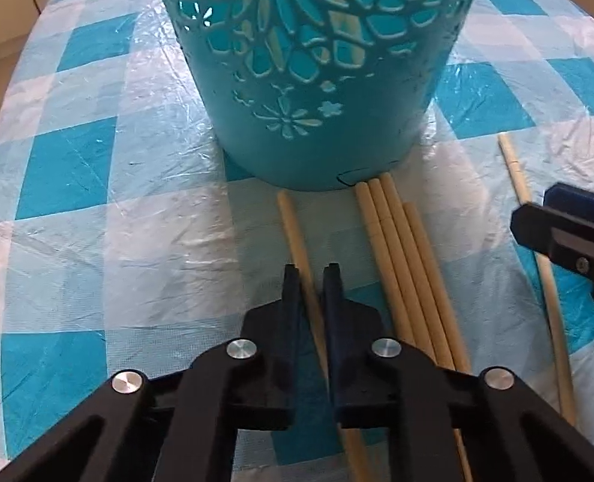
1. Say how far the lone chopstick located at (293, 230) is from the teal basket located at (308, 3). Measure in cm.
My estimate is 8.9 centimeters.
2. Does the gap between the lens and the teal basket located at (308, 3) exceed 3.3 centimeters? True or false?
True.
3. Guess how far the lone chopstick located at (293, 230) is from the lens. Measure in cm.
Around 14.4 centimeters.
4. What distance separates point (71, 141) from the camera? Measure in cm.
I'd estimate 16.6 centimeters.
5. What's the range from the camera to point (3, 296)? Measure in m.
Maybe 0.130 meters.
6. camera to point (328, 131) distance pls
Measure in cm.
It's about 11.5 centimeters away.
